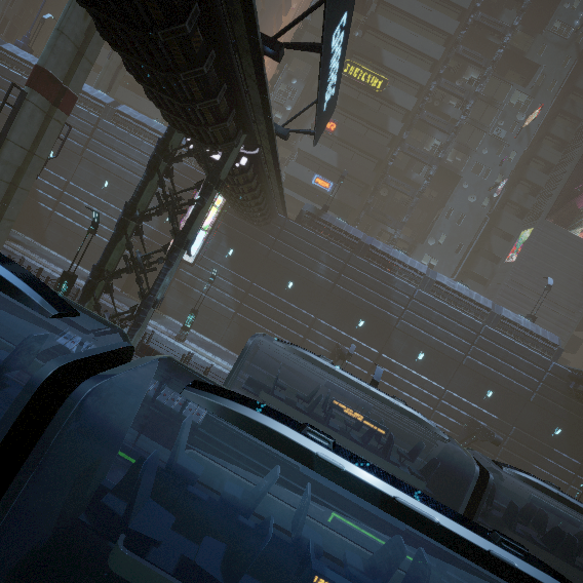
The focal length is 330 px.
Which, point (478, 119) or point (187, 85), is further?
point (478, 119)

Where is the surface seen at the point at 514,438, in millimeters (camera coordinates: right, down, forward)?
(17843, 11837, 26378)

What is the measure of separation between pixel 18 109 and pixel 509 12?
166ft

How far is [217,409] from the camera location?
13.1ft

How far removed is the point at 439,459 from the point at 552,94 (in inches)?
1839

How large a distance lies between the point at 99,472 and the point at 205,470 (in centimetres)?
174

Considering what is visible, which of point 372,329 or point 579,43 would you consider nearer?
point 372,329

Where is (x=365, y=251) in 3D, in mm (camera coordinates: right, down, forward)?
(6095, -3203, 27447)

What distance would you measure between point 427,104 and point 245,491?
45.9 m

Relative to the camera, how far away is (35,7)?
1895 inches

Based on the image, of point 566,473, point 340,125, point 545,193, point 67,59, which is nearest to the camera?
point 67,59

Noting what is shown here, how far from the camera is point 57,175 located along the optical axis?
93.0 ft

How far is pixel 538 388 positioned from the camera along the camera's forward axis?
26.4 meters

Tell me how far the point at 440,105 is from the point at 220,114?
125 ft

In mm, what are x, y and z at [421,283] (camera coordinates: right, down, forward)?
(10581, -576, 27270)

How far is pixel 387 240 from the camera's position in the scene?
4059cm

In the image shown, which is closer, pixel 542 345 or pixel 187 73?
pixel 187 73

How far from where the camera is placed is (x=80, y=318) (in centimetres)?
1428

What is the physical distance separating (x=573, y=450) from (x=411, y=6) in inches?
1794

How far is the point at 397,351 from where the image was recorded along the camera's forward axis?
2696 centimetres

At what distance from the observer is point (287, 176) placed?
1470 inches

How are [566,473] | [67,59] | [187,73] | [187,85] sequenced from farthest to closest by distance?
1. [566,473]
2. [67,59]
3. [187,85]
4. [187,73]

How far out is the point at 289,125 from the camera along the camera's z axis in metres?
40.3
